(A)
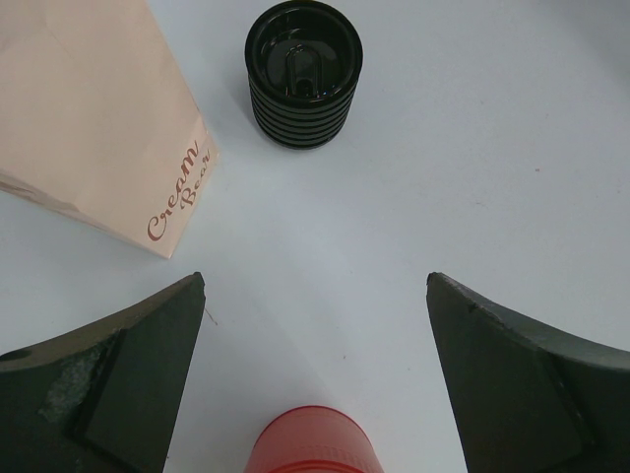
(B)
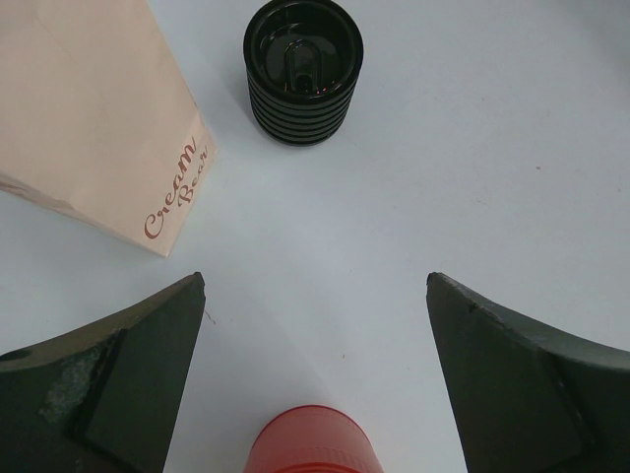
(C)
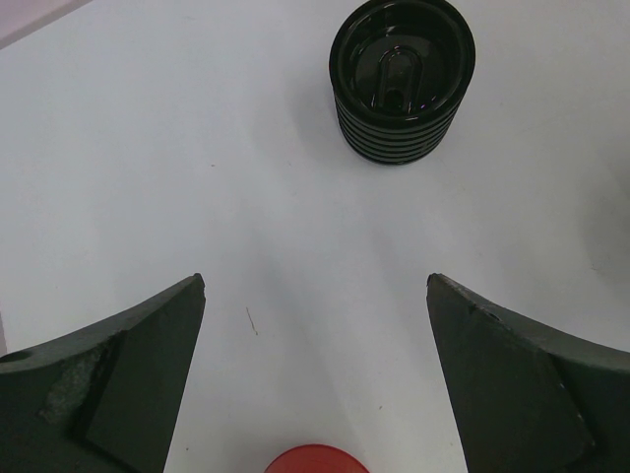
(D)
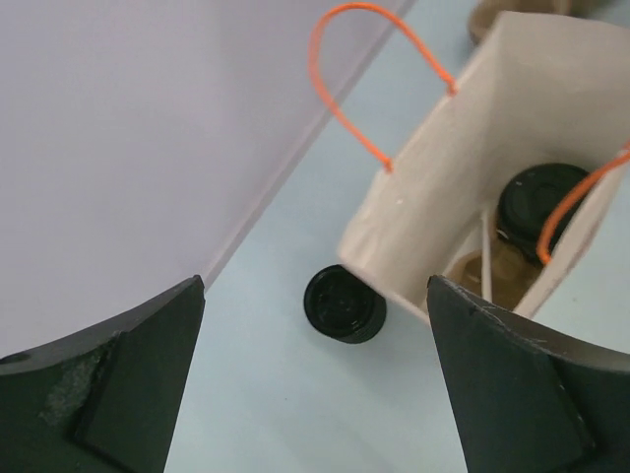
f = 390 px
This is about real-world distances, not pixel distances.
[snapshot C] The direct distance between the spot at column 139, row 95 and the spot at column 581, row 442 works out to 43 centimeters.
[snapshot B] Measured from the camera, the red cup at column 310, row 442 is 23 centimeters away.
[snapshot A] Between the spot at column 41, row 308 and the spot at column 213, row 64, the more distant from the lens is the spot at column 213, row 64.
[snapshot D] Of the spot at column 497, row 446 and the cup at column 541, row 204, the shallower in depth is the spot at column 497, row 446.
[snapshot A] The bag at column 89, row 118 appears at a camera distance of 19 centimeters.
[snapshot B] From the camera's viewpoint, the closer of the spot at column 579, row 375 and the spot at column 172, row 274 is the spot at column 579, row 375.
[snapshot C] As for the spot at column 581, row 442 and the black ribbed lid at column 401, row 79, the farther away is the black ribbed lid at column 401, row 79.
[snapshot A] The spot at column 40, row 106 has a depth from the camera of 16 centimeters.
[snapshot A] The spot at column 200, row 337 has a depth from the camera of 33 centimeters.
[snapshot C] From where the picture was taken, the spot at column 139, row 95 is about 39 centimeters away.
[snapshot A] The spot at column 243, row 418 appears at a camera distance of 31 centimeters.
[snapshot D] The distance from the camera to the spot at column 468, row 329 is 11 centimeters.
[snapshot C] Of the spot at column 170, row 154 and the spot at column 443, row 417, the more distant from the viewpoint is the spot at column 170, row 154.
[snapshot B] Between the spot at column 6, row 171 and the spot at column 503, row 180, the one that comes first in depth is the spot at column 6, row 171.
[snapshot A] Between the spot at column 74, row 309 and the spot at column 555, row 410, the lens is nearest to the spot at column 555, row 410.
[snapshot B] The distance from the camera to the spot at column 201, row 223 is 34 centimeters.
